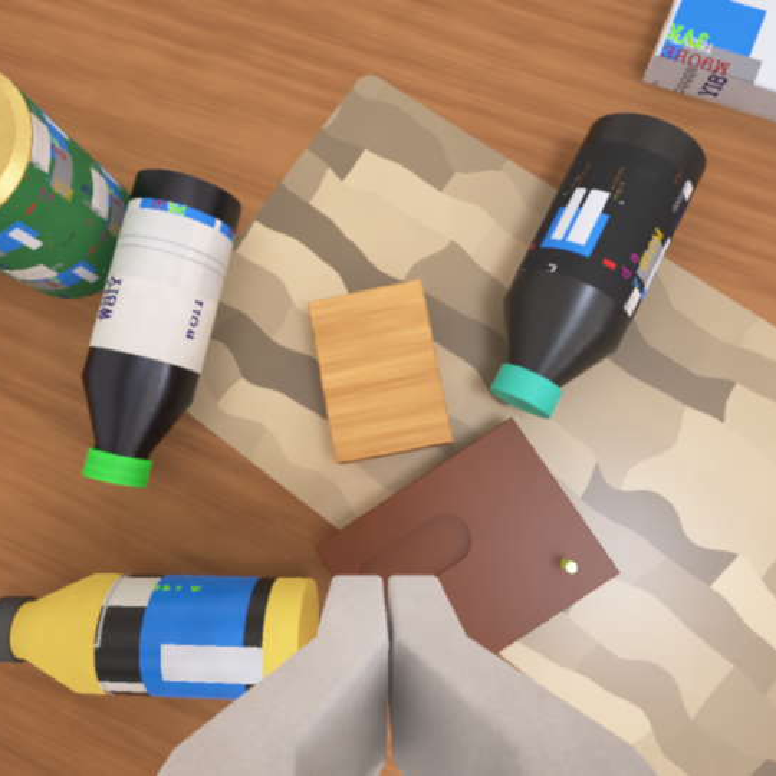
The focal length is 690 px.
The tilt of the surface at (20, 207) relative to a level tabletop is 90 degrees.
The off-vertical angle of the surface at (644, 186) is 80 degrees.
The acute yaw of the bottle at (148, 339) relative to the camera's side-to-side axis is 78 degrees.
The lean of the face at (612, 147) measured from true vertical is 59 degrees.
